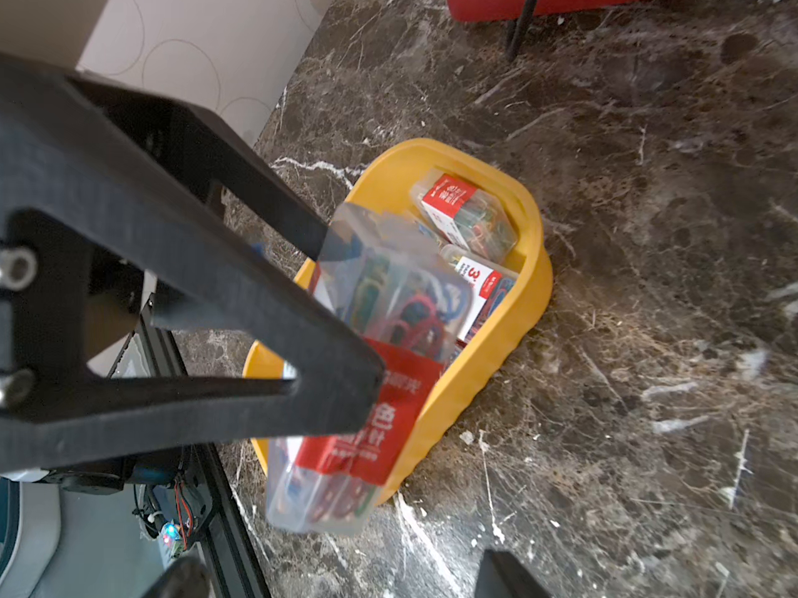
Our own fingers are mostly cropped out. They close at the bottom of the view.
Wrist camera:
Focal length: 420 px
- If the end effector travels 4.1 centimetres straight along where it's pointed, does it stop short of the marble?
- yes
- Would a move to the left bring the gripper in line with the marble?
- no
